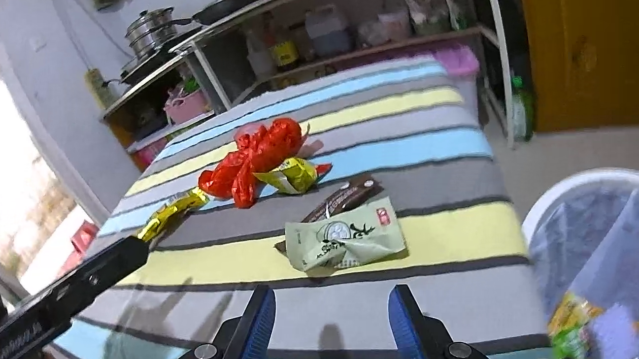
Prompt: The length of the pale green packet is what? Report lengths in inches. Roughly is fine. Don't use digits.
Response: three inches

